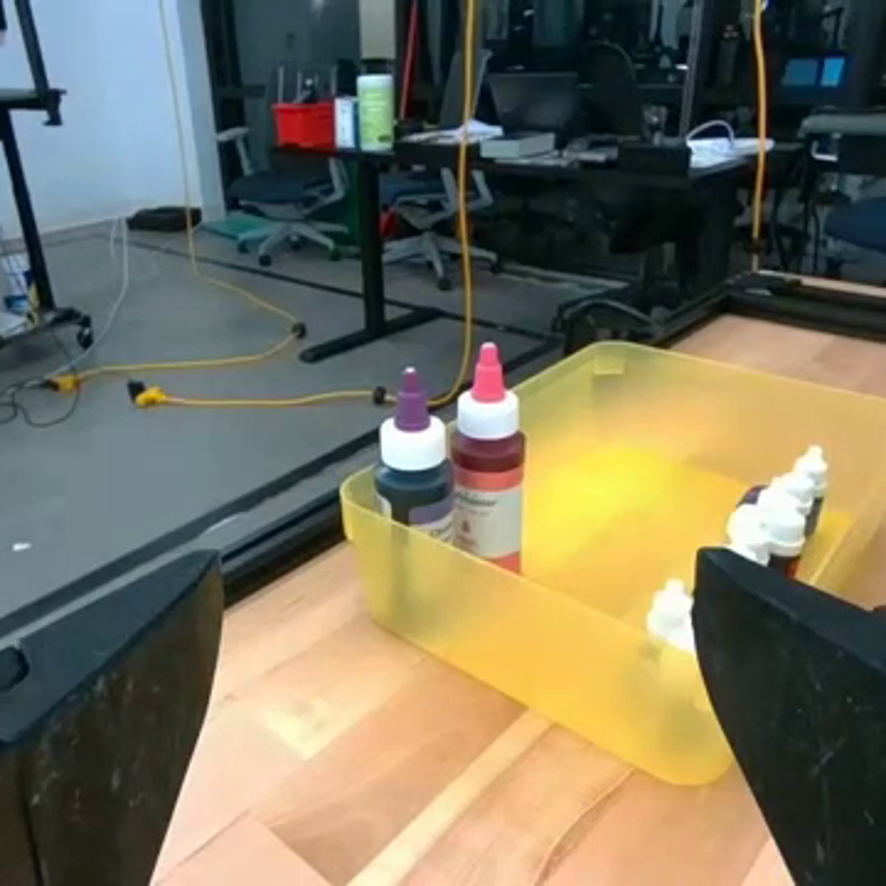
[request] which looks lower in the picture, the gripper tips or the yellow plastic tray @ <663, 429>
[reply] the gripper tips
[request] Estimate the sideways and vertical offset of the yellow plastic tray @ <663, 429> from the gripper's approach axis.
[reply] right by 162 mm, then down by 103 mm
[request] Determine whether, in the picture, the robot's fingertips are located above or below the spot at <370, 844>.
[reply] above
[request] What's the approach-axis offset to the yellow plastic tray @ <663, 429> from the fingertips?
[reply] 381 mm
